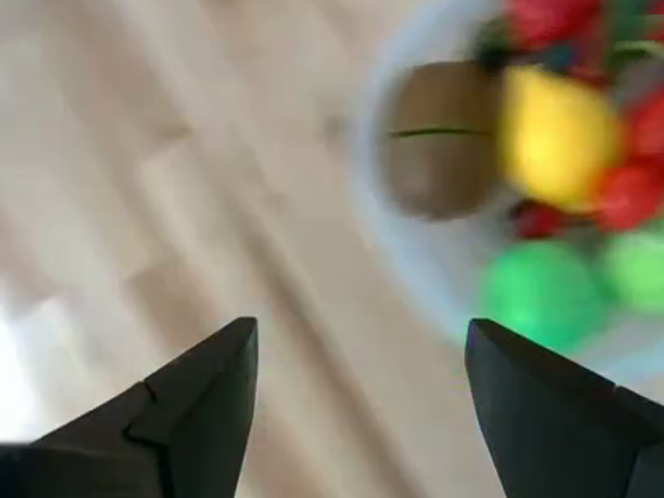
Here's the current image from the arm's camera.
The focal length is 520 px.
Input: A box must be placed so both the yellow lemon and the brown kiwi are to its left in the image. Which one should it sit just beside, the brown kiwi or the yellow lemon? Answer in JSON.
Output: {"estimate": "the yellow lemon"}
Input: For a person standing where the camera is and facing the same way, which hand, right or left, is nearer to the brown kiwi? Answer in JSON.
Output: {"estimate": "right"}
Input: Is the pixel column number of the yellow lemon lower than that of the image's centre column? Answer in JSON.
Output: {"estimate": "no"}
